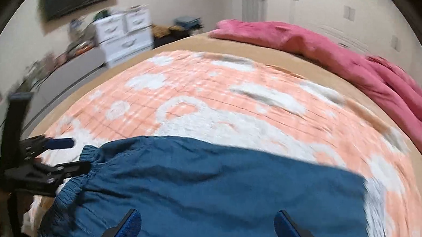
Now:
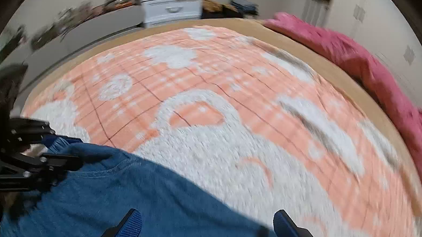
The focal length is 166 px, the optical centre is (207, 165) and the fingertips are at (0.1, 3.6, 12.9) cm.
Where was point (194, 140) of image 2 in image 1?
[183, 122]
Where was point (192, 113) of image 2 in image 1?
[178, 110]
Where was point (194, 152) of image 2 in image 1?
[185, 127]
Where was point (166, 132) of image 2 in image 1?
[165, 123]
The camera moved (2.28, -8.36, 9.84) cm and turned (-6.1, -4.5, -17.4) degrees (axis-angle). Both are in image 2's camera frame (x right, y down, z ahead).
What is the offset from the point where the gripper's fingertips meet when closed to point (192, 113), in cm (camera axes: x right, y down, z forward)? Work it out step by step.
In image 1: (178, 110)
Lens distortion: too large to triangulate
Depth by eye ~ 19.4 cm
Right of the camera ~ -1.9 cm
Down from the camera ~ -6.3 cm
Offset = (right, down, depth) - fingertips = (-1.9, -6.3, 19.4) - (0.1, 3.6, 12.9) = (-2.0, -9.9, 6.5) cm
Would the fingertips close on that exact spot? no
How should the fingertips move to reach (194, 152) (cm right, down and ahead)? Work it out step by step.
In image 1: (185, 127)
Lens distortion: small
Corrected for the turn = (185, 127) rotated by (6.1, 4.5, 17.4) degrees = (213, 105)
Shift in y = 105 - 152 = -47 px
Pixels from centre = 105 - 165 = -60 px
Depth = (focal length * move down - pixels from centre * move ahead) / shift = (166 * (-8.36) - (-60) * 9.84) / (-47) = (-1387.76 - (-590.4)) / (-47) = -797.36 / (-47) = 17.0 cm
Right of the camera = (x - centre x) * depth / focal length = (194 - 207) * 17.0 / 166 = -1.3 cm
Down from the camera = (y - centre y) * depth / focal length = (152 - 165) * 17.0 / 166 = -1.3 cm
Offset = (right, down, depth) - fingertips = (-1.3, -1.3, 17.0) - (0.1, 3.6, 12.9) = (-1.4, -4.9, 4.1) cm
Would the fingertips close on that exact spot? no
